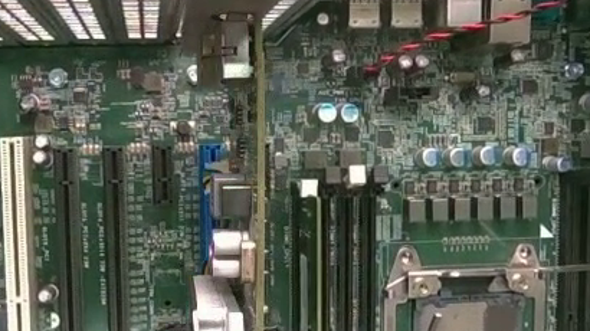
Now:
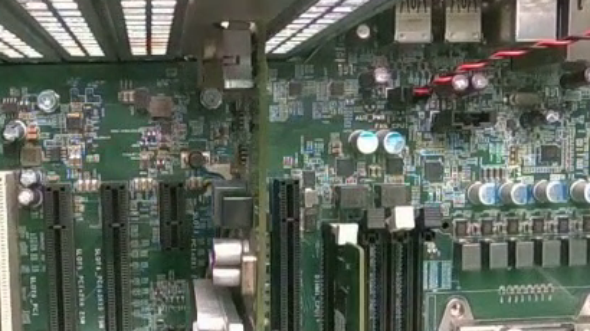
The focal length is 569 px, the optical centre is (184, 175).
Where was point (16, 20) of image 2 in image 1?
[38, 6]
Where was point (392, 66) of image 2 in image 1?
[349, 49]
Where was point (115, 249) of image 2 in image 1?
[115, 202]
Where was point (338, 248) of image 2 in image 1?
[302, 200]
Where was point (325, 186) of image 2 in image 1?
[293, 151]
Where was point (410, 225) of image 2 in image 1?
[362, 181]
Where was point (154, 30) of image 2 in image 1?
[146, 18]
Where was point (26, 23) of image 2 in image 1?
[45, 9]
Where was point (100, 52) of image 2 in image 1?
[102, 36]
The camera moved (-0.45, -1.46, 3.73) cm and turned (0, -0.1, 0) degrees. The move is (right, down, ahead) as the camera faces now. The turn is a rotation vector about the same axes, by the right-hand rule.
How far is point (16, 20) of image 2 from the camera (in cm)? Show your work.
Match in image 1: (38, 6)
Lens distortion: small
Without the rotation = (38, 6) rotated by (0, 0.1, 0) degrees = (39, 6)
Shift in x = 39 - 16 = 23 px
Pixels from centre = 39 - 184 = -145 px
Depth = (focal length × move right - pixels from centre × move ahead) / shift = (569 × (-0.45) - (-145) × 3.73) / 23 = (-256.05 - (-540.85)) / 23 = 284.8 / 23 = 12.4 cm
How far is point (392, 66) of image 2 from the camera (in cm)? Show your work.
Match in image 1: (349, 49)
Lens distortion: small
Without the rotation = (349, 49) rotated by (0, 0.1, 0) degrees = (350, 49)
Shift in x = 350 - 392 = -42 px
Pixels from centre = 350 - 184 = 166 px
Depth = (focal length × move right - pixels from centre × move ahead) / shift = (569 × (-0.45) - 166 × 3.73) / (-42) = (-256.05 - 619.18) / (-42) = -875.23 / (-42) = 20.8 cm
